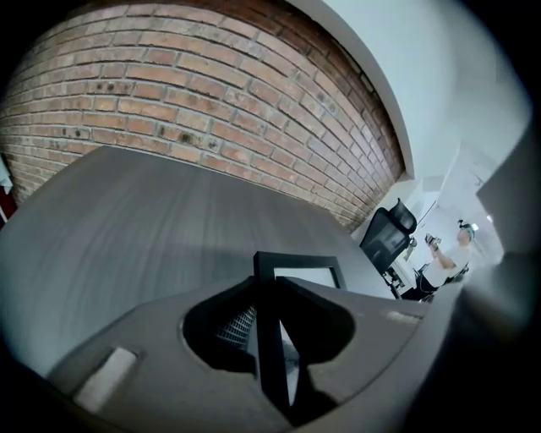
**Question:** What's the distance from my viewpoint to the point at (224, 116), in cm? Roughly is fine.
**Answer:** Roughly 36 centimetres.

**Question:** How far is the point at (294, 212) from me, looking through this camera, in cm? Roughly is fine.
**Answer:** Roughly 52 centimetres.

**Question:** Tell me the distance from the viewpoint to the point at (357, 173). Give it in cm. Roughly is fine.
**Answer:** Roughly 71 centimetres.

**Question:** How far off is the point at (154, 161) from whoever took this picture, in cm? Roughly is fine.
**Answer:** Roughly 33 centimetres.

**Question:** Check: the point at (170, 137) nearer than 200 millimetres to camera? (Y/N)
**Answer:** N.

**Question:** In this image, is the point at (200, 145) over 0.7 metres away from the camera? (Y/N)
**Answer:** N.

